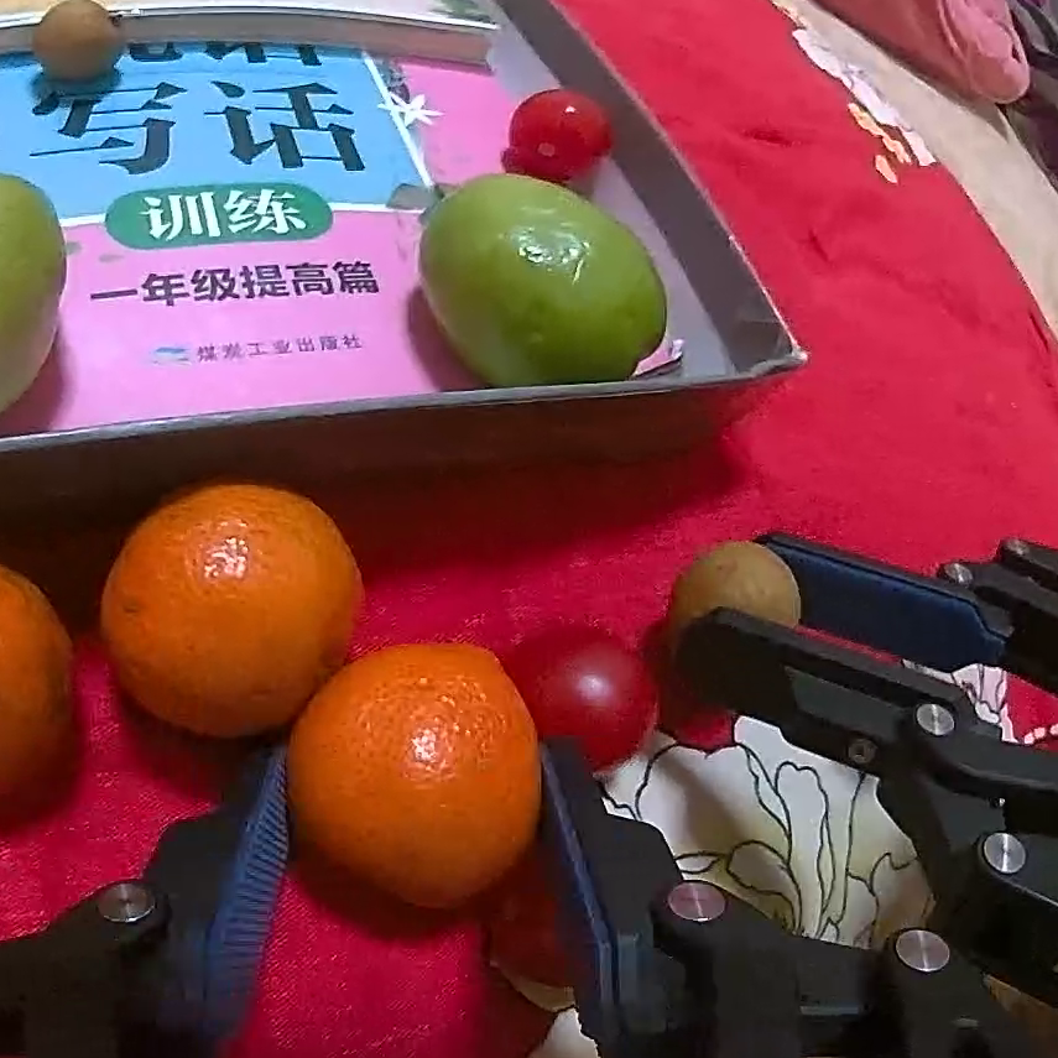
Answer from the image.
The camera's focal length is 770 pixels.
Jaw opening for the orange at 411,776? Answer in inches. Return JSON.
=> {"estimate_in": 1.5}
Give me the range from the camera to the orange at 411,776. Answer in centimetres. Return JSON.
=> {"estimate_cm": 10.2}
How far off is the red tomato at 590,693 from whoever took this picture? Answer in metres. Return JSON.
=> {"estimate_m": 0.127}
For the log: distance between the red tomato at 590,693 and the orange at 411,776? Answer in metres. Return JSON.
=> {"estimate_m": 0.040}
